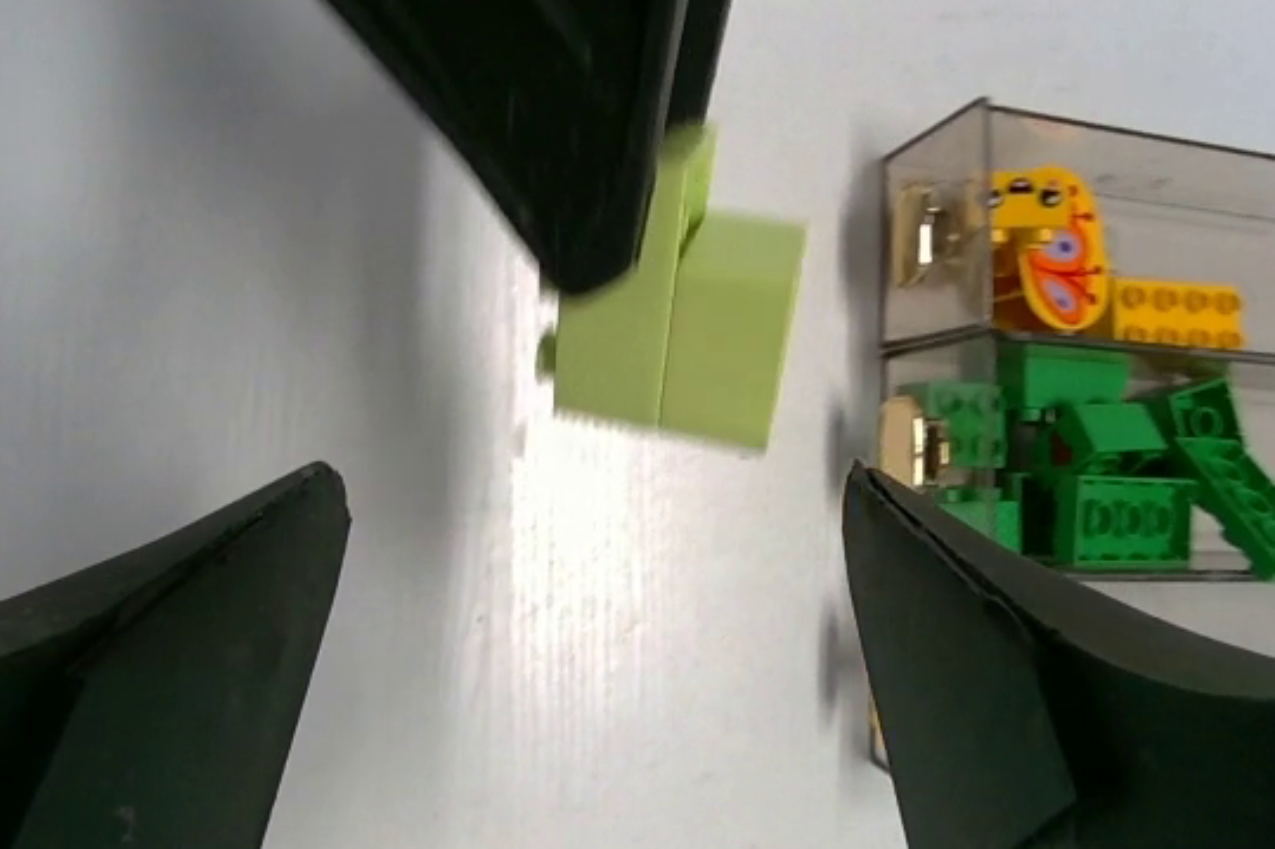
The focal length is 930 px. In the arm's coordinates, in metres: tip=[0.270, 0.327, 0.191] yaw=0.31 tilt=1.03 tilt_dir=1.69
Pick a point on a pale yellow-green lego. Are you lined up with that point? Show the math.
Pale yellow-green lego: at (670, 348)
Spot straight below the gripper: (458, 490)
Error right in the image ≈ 0.011 m
Error up in the image ≈ 0.023 m
Image right, in the arm's axes = (cos(yaw), sin(yaw)) = (cos(0.31), sin(0.31)) = (0.952, 0.305)
Image up, in the arm's axes = (-sin(yaw), cos(yaw)) = (-0.305, 0.952)
Move = error right × image right + error up × image up = 0.011 × (0.952, 0.305) + 0.023 × (-0.305, 0.952) = (0.003, 0.025) m
Target = tip + move = (0.270, 0.327) + (0.003, 0.025) = (0.273, 0.352) m
Distance to move = √(0.003² + 0.025²) = 0.025 m
Lined up (within 0.02 m)? 0.025 ≥ 0.02, so no
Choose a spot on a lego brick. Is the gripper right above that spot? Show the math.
Lego brick: at (1259, 519)
Spot straight below the gripper: (458, 490)
Error right in the image ≈ 0.282 m
Error up in the image ≈ -0.008 m
Image right, in the arm's axes = (cos(yaw), sin(yaw)) = (cos(0.31), sin(0.31)) = (0.952, 0.305)
Image up, in the arm's axes = (-sin(yaw), cos(yaw)) = (-0.305, 0.952)
Move = error right × image right + error up × image up = 0.282 × (0.952, 0.305) + (-0.008) × (-0.305, 0.952) = (0.271, 0.078) m
Target = tip + move = (0.270, 0.327) + (0.271, 0.078) = (0.541, 0.405) m
Distance to move = √(0.271² + 0.078²) = 0.282 m
Lined up (within 0.02 m)? 0.282 ≥ 0.02, so no
